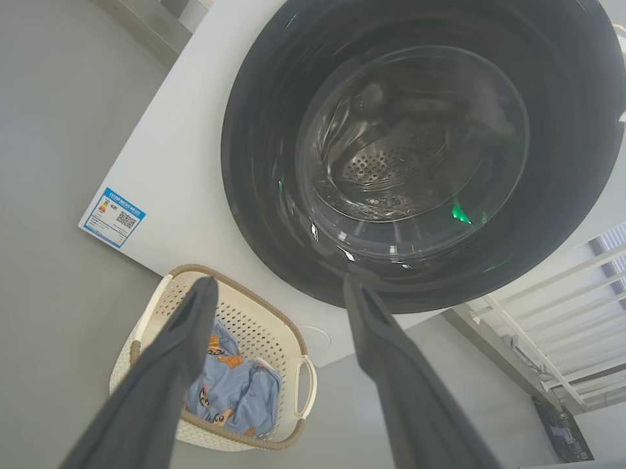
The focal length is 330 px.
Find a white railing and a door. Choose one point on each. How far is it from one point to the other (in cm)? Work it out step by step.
White railing: pixel (623, 294), depth ≈ 153.9 cm
Door: pixel (264, 196), depth ≈ 43.4 cm
Gap in the image plane ≈ 173.8 cm
Depth gap = 153.9 - 43.4 = 110.5 cm
Distance = sqrt(gap in the image plane^2 + depth gap^2) = sqrt(173.8^2 + 110.5^2) = 206.0 cm
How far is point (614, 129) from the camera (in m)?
0.348
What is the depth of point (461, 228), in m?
0.487
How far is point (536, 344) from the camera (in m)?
1.710
